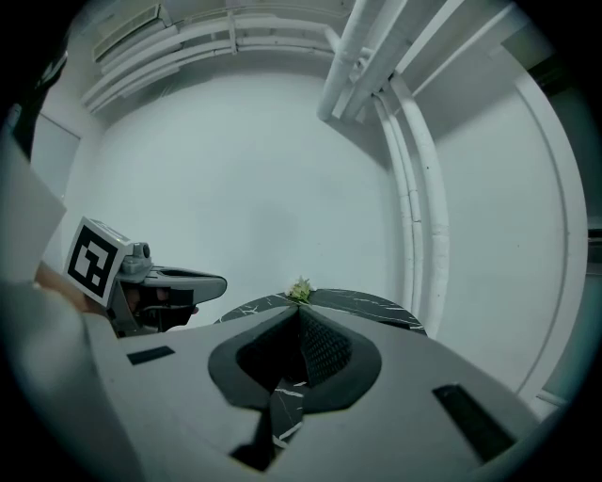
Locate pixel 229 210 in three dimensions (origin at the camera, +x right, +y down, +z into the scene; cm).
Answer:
(-43.7, -17.7, 80.4)

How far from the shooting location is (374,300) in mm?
613

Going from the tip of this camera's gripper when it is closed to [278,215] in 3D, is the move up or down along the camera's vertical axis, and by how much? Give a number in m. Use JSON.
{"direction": "up", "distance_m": 0.201}

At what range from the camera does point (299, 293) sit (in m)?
0.75

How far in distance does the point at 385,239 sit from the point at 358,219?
262 mm

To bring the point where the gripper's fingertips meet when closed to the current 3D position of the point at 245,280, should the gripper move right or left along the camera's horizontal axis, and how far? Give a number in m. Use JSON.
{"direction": "left", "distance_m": 0.323}

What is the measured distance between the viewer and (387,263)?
0.96 meters

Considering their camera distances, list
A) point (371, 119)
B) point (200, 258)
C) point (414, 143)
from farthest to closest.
point (371, 119) > point (200, 258) > point (414, 143)

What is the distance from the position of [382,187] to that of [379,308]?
859mm

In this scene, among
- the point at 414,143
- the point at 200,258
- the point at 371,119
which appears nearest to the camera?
the point at 414,143

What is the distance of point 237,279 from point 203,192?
0.59 m

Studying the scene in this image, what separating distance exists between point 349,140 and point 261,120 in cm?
67.7

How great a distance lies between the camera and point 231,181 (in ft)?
2.65

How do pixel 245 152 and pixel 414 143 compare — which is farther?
pixel 245 152

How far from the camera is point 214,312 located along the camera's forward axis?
0.75 meters

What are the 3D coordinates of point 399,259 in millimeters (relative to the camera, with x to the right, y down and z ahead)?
(744, 151, 944)

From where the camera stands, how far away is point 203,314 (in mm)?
736

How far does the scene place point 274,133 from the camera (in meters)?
0.85

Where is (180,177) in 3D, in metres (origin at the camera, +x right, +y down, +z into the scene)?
(-0.823, -0.423, 0.753)

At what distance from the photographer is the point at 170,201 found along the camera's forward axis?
2.433 ft

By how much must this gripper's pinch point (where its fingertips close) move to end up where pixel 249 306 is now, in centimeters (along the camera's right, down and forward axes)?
(-25.0, 28.6, 55.1)

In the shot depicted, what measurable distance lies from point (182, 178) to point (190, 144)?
0.898 ft

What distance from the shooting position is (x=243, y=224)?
2.680ft

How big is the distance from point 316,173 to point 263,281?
2.528 feet

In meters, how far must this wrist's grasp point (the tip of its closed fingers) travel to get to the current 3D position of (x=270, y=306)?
0.64

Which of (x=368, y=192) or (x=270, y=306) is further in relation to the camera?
(x=368, y=192)
